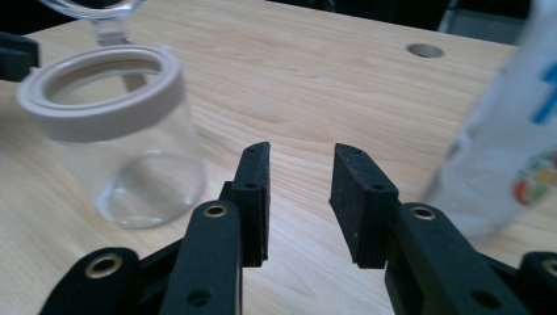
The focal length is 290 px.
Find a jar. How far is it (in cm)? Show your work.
Pixel: (151, 181)
Edge pixels: (92, 52), (135, 226)
Apparent size = √((135 - 92)² + (226 - 52)²) = 179 px
Physical size ≈ 11.2 cm
Depth = focal length × physical size / apparent size = 290 × 11.2 / 179 = 18.1 cm
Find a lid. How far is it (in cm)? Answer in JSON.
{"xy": [101, 121], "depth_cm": 12.9}
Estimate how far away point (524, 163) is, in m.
0.124
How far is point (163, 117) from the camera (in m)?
0.148
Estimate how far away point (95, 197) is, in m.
0.174
